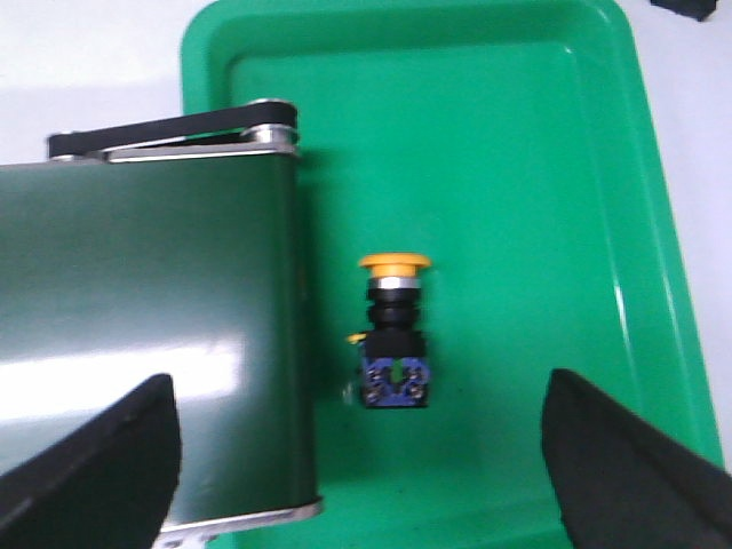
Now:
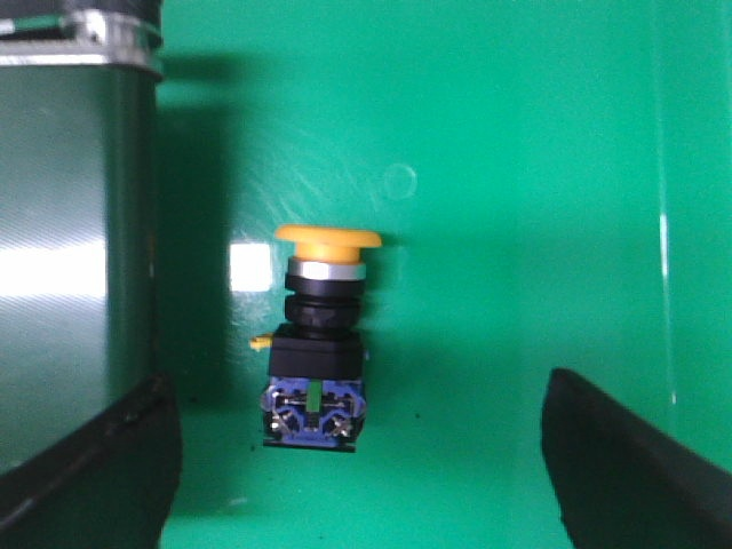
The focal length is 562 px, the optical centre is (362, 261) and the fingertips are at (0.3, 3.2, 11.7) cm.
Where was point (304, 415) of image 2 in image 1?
[391, 385]
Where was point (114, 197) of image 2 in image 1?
[279, 241]
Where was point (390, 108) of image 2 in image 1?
[419, 177]
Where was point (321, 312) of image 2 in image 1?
[397, 311]
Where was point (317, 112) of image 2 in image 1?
[371, 183]
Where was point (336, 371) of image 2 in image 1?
[410, 350]
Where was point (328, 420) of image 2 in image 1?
[407, 387]
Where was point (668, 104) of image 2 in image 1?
[600, 164]
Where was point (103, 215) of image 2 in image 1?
[274, 252]
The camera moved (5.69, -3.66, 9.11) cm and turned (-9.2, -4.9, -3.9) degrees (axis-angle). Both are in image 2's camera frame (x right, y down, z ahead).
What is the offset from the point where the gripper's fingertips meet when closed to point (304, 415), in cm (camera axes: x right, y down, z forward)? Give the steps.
Match in image 1: (391, 385)
Lens distortion: small
With the camera's turn undone = (391, 385) rotated by (9.2, 4.9, 3.9) degrees = (433, 297)
Parallax in x = 433 - 304 = 129 px
Pixels from centre = 433 - 362 = 71 px
Depth = (focal length * move right - pixels from centre * move ahead) / parallax = (562 * 5.69 - 71 * 9.11) / 129 = (3197.78 - 646.81) / 129 = 2550.97 / 129 = 19.8 cm
Right of the camera = (x - centre x) * depth / focal length = (304 - 362) * 19.8 / 562 = -2.0 cm
Down from the camera = (y - centre y) * depth / focal length = (415 - 261) * 19.8 / 562 = 5.4 cm
From the fingertips = (right, down, depth) - fingertips = (-2.0, 5.4, 19.8) - (0.3, 3.2, 11.7) = (-2.3, 2.2, 8.1) cm
Is that point where the fingertips would close? no
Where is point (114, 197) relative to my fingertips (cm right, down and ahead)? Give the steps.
Match in image 1: (279, 241)
Lens distortion: small
With the camera's turn undone = (279, 241) rotated by (9.2, 4.9, 3.9) degrees = (331, 146)
Parallax in x = 331 - 114 = 217 px
Pixels from centre = 331 - 362 = -31 px
Depth = (focal length * move right - pixels from centre * move ahead) / parallax = (562 * 5.69 - (-31) * 9.11) / 217 = (3197.78 - (-282.41)) / 217 = 3480.19 / 217 = 16.0 cm
Right of the camera = (x - centre x) * depth / focal length = (114 - 362) * 16.0 / 562 = -7.1 cm
Down from the camera = (y - centre y) * depth / focal length = (197 - 261) * 16.0 / 562 = -1.8 cm
From the fingertips = (right, down, depth) - fingertips = (-7.1, -1.8, 16.0) - (0.3, 3.2, 11.7) = (-7.4, -5.0, 4.3) cm
Is that point where the fingertips would close? no
